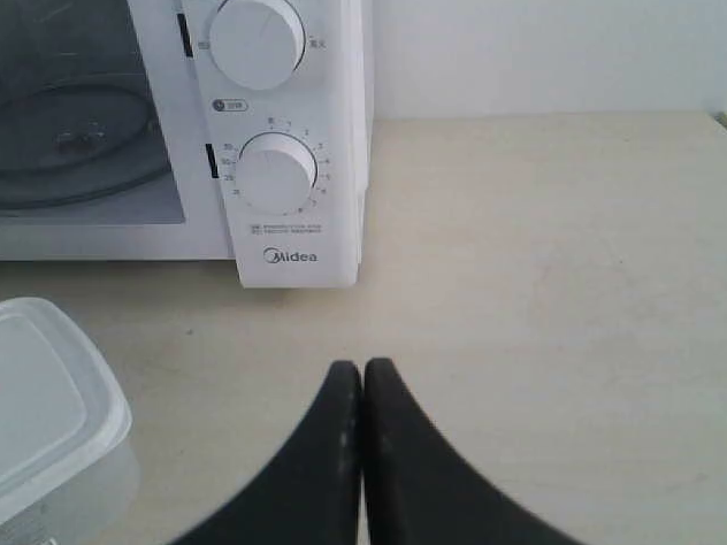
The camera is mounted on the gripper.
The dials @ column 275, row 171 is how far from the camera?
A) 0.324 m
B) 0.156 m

A

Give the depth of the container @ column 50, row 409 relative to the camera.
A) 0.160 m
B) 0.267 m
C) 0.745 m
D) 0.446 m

B

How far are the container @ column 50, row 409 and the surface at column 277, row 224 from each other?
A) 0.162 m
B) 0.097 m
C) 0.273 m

A

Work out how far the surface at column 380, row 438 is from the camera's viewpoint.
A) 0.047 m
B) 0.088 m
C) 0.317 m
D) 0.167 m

B

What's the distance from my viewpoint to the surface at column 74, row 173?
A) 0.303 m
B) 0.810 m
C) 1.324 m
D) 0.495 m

D

